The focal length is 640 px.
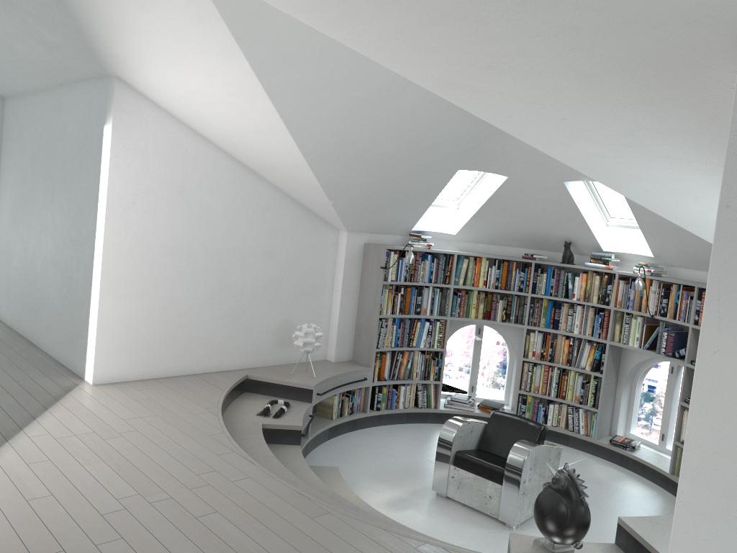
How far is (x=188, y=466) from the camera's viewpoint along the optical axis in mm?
4018

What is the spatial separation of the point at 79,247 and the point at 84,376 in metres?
1.15

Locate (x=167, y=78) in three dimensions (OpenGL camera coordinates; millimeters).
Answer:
(-1533, 1360, -4863)

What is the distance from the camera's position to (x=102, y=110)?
214 inches

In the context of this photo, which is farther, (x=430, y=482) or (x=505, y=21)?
(x=430, y=482)

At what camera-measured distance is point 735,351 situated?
2.22 meters

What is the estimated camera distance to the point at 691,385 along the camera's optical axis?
20.3 ft

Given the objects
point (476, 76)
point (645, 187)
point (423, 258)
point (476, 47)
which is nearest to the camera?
point (476, 47)

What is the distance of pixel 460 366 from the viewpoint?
2391 centimetres

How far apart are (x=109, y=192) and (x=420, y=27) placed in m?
3.45

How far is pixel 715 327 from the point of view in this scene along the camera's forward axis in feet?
7.44

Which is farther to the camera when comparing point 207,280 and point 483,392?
point 483,392

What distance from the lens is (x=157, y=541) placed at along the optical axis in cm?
313

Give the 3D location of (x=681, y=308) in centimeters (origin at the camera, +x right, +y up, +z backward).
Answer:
(310, -51, -632)

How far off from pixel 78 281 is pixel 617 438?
227 inches

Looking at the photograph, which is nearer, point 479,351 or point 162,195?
point 162,195

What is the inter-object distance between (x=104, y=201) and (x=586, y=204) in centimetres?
479

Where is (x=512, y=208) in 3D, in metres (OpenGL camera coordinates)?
(1.60, 0.54, -7.07)

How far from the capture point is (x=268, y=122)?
15.9 feet

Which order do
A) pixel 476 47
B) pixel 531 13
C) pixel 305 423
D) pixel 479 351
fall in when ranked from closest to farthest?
pixel 531 13 < pixel 476 47 < pixel 305 423 < pixel 479 351

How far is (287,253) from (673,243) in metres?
3.90

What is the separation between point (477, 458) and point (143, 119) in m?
4.05

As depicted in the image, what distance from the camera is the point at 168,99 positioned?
529 centimetres
